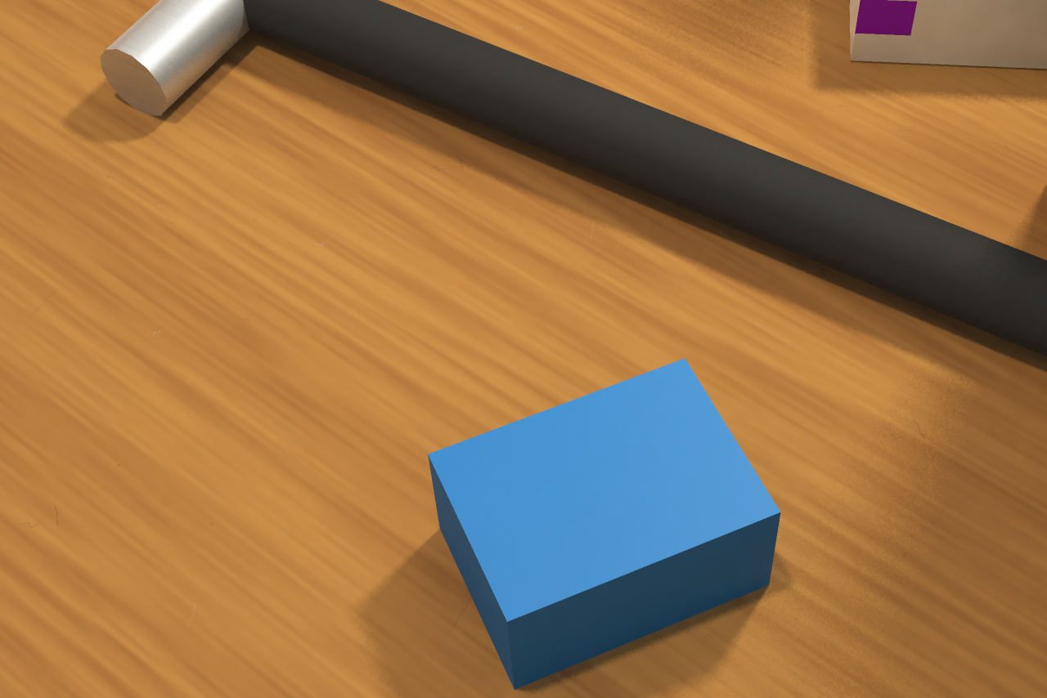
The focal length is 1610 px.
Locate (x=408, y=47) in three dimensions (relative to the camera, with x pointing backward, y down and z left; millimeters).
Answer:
(-509, -95, 36)

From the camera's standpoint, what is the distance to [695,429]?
40.1cm

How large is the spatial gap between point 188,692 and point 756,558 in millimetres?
145

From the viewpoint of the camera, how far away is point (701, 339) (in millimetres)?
463

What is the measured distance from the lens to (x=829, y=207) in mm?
459

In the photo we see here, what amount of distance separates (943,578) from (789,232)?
4.35 inches

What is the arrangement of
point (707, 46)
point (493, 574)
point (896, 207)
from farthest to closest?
point (707, 46) > point (896, 207) > point (493, 574)

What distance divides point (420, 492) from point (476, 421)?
0.03 meters

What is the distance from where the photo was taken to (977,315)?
446mm

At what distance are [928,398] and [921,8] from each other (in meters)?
0.14

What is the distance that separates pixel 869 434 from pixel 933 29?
151 millimetres

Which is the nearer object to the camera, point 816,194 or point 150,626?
point 150,626

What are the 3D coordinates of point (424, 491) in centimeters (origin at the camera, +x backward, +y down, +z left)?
(-43.5, 3.9, 2.7)

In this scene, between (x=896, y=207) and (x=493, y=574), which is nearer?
(x=493, y=574)

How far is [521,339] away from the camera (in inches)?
18.33

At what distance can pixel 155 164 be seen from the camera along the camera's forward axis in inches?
20.28

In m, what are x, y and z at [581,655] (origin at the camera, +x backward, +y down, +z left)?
(-0.400, 0.076, -0.015)

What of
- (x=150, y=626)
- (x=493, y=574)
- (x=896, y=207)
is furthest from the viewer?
(x=896, y=207)

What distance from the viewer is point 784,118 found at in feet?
1.69

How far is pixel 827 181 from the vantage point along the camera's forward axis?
465 millimetres

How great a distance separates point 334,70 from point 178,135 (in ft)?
0.18

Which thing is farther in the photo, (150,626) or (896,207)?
(896,207)

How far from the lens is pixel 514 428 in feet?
1.32
